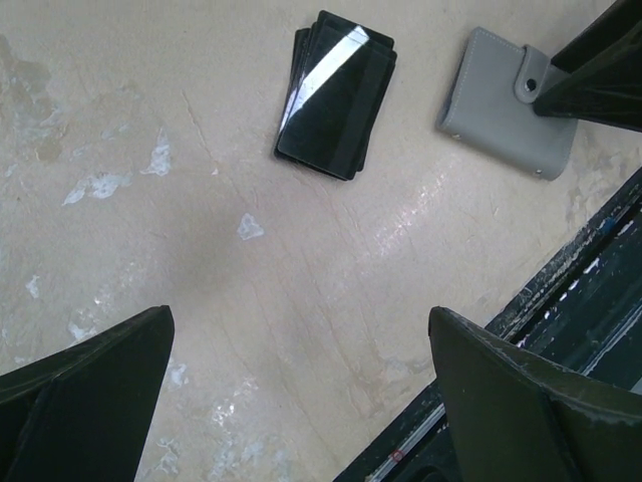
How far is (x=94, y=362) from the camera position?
3.73 inches

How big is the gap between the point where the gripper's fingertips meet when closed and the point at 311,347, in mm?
163

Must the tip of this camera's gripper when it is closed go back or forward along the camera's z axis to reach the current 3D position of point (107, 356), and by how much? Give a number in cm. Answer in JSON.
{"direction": "back", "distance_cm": 4.8}

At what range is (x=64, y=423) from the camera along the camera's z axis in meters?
0.084

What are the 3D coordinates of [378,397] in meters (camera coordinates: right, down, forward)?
(0.043, 0.116, 0.319)

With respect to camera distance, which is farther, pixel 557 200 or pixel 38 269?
pixel 557 200

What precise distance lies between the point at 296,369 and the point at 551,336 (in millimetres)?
211

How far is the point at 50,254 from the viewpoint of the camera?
0.847 feet

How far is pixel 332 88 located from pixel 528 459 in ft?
0.804

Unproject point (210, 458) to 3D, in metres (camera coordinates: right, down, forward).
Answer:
(-0.076, 0.148, 0.291)

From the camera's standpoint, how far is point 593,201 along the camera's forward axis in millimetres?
353

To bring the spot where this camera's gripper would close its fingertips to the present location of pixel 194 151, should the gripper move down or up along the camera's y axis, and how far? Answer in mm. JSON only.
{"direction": "up", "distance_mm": 83}

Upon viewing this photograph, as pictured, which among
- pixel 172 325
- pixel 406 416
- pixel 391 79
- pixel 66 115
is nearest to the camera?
pixel 172 325

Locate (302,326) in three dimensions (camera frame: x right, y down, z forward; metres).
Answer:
(-0.013, 0.060, 0.300)

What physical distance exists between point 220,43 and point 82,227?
0.143 metres

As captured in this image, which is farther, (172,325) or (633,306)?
(633,306)

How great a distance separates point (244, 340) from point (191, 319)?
0.038 metres

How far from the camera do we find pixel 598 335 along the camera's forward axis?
358mm

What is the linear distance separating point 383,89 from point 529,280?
0.626 feet

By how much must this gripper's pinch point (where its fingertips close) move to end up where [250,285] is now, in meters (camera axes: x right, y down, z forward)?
(-0.040, 0.004, 0.141)

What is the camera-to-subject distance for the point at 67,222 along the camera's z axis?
0.259m

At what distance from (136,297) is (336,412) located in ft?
0.526

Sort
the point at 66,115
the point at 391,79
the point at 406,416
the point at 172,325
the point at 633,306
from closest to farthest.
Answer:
1. the point at 172,325
2. the point at 66,115
3. the point at 391,79
4. the point at 406,416
5. the point at 633,306

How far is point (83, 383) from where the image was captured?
90mm

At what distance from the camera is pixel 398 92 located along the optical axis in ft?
1.000

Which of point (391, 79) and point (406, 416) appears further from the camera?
point (406, 416)

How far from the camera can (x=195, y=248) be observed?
0.279 metres
